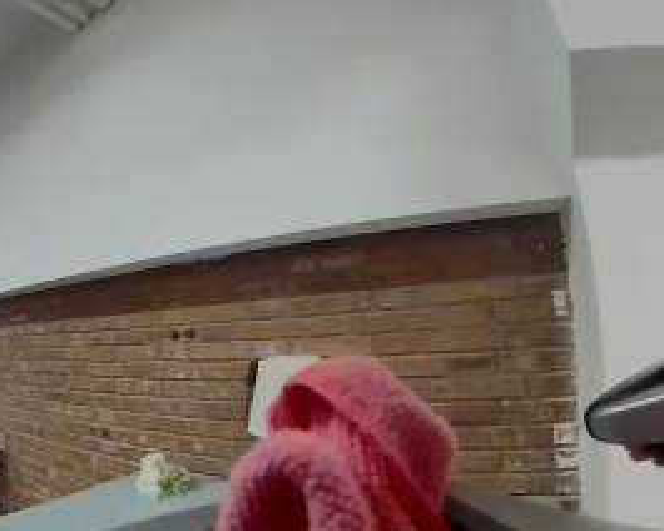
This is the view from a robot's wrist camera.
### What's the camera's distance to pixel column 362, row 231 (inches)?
35.7

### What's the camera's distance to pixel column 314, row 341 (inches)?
38.4

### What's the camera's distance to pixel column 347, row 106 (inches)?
36.2

